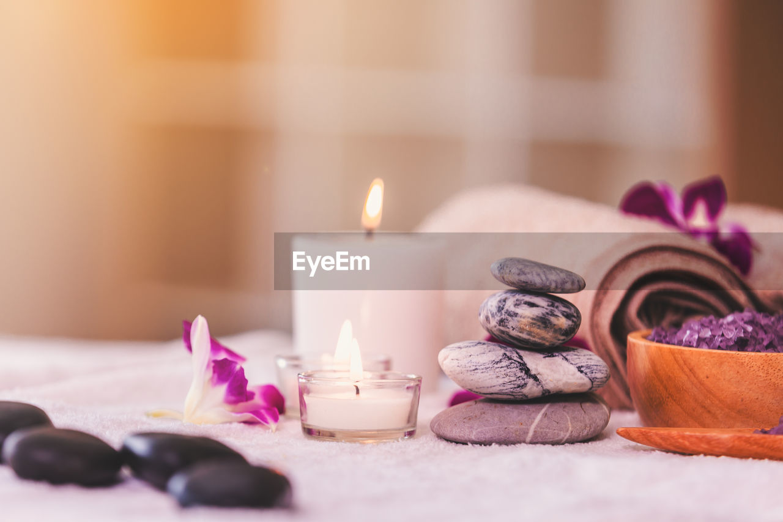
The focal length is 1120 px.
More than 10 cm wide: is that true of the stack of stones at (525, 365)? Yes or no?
No.
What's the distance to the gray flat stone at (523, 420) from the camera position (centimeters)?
46.4 cm.
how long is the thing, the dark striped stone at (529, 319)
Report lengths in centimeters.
4.2 cm.
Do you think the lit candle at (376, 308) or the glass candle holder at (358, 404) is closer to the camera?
The glass candle holder.
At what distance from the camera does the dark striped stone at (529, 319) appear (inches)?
18.2 in.
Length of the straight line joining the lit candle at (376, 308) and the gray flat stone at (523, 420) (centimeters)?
15.4 cm.
